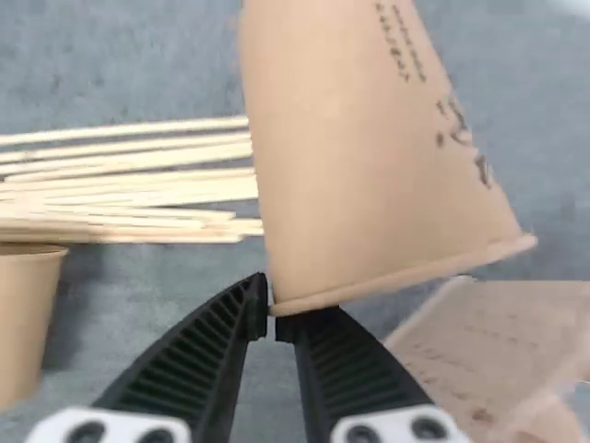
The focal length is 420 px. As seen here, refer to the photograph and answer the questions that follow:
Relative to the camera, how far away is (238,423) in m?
0.30

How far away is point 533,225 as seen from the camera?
36.5 centimetres

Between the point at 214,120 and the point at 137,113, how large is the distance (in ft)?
0.18

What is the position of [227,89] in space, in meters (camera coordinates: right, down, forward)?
(-0.049, -0.099, 0.326)

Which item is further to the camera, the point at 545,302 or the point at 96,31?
the point at 96,31

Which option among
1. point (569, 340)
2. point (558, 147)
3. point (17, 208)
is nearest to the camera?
point (569, 340)

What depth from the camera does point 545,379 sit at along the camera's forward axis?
7.06 inches

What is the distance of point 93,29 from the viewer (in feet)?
1.03

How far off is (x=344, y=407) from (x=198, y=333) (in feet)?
0.13

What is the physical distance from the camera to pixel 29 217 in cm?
28.5

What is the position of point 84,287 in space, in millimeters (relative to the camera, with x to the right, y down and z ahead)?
(-141, 48, 289)

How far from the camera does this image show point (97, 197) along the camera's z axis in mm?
295

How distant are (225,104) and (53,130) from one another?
0.403ft

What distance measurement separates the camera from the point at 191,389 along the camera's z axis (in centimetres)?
8.7

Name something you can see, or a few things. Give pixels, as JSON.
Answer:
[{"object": "paper cup", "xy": [369, 157]}]

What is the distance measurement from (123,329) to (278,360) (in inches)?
4.42

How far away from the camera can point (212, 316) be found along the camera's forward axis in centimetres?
10.9
